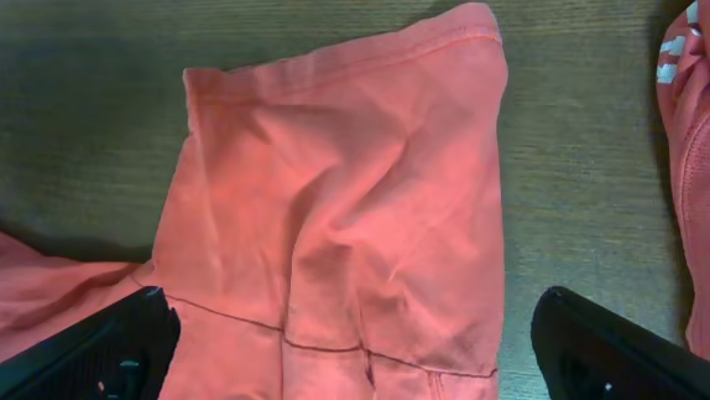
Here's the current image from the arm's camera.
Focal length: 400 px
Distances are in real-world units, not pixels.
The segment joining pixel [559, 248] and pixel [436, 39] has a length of 13 cm.
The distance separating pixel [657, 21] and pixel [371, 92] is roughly 15 cm.
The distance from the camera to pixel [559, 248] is 21 cm.
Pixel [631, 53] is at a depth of 21 cm.
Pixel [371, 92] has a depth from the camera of 22 cm.
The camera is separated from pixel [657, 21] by 20 cm.
